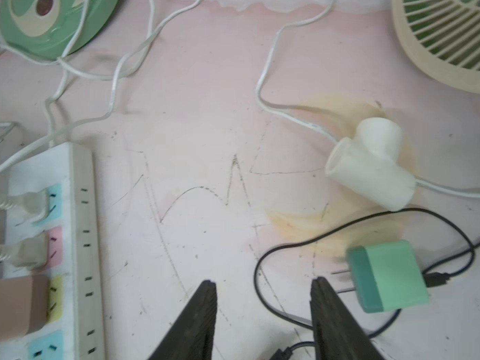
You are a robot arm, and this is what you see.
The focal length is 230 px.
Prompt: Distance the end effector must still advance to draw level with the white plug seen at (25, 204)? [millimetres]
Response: 111 mm

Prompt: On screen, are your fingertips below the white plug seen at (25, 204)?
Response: yes

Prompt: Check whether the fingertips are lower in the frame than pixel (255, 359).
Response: no

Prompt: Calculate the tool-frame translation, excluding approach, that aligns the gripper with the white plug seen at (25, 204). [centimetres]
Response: 22.2 cm left / 4.2 cm down

